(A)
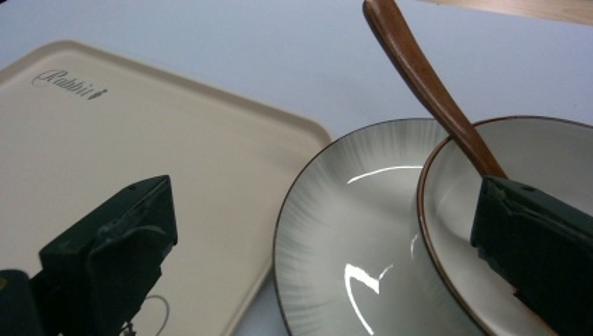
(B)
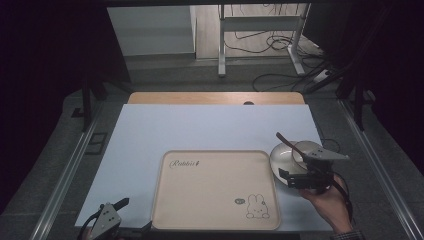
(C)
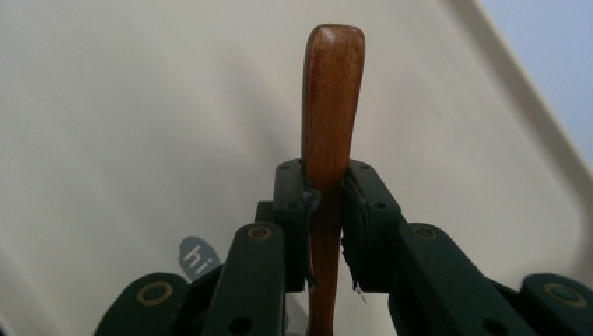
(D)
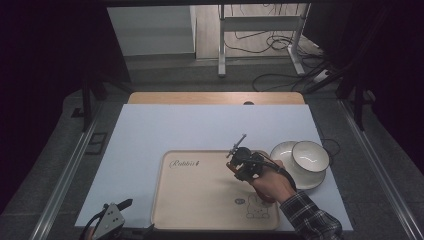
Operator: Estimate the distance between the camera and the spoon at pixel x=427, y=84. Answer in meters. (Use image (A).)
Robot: 0.138 m
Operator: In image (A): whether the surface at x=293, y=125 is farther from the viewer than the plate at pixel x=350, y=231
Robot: Yes
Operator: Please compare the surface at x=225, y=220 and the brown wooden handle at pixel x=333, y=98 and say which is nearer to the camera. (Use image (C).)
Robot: The brown wooden handle at pixel x=333, y=98
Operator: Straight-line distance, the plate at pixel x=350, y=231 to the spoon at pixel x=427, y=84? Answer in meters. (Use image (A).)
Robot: 0.097 m
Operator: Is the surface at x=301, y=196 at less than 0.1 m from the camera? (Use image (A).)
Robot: No
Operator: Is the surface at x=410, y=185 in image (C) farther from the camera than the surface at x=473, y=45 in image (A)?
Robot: No
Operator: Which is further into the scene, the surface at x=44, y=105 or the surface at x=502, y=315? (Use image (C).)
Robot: The surface at x=44, y=105
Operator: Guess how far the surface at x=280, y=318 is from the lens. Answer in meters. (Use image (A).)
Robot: 0.171 m
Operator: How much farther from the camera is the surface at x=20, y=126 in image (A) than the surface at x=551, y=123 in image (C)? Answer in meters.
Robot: 0.140 m
